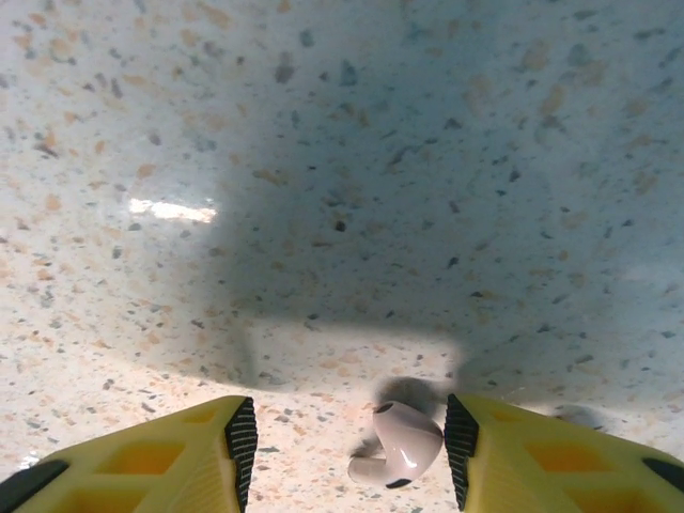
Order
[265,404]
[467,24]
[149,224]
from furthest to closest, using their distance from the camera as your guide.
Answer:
[265,404], [149,224], [467,24]

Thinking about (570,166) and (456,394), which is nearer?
(570,166)

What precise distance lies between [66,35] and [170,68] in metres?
0.016

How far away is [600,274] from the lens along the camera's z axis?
0.250ft

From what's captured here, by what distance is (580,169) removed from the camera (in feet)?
0.219

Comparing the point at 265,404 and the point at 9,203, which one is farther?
the point at 265,404

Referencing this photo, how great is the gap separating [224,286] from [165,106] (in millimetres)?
36

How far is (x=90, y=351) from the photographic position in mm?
100

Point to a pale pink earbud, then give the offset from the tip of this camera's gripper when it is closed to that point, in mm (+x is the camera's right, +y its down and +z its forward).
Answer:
[404,440], offset (12, 4, -4)

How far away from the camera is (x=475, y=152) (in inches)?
2.64

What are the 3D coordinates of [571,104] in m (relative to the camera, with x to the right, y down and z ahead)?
(0.034, -0.023, 0.062)

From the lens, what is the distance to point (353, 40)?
0.060 meters

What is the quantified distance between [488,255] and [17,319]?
106 mm

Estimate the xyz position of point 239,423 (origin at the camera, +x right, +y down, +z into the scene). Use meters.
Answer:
(-0.021, 0.033, 0.083)

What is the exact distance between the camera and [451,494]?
0.117 m

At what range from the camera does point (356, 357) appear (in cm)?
9.2

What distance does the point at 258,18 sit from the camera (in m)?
0.060

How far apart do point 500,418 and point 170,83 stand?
8.2 centimetres
